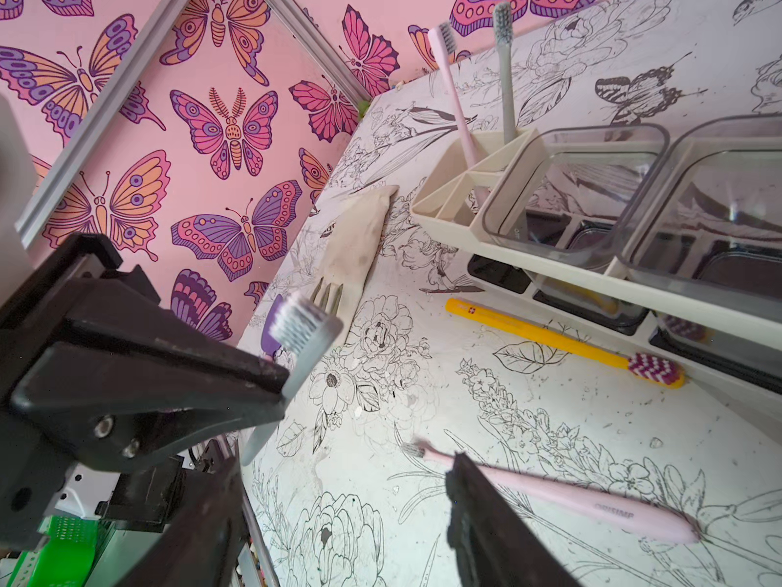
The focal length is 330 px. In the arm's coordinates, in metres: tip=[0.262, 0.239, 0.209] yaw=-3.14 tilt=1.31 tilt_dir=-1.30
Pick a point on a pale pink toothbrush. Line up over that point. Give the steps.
Pale pink toothbrush: pixel (569, 499)
Spot straight below the gripper: (574, 547)
Offset right in the image ≈ 0.008 m
Offset up in the image ≈ 0.022 m
Image right, in the arm's axes = (cos(yaw), sin(yaw)) = (cos(-3.14), sin(-3.14)) = (-1.000, -0.002)
Image up, in the arm's axes = (-sin(yaw), cos(yaw)) = (0.002, -1.000)
Move = offset right × image right + offset up × image up = 0.008 × (-1.000, -0.002) + 0.022 × (0.002, -1.000) = (-0.008, -0.022) m
New position = tip + move = (0.262, 0.239) + (-0.008, -0.022) = (0.254, 0.217) m
Distance to move = √((-0.008)² + (-0.022)²) = 0.023 m
Lined up to begin with (within 0.02 m)? 0.023 ≥ 0.02, so no
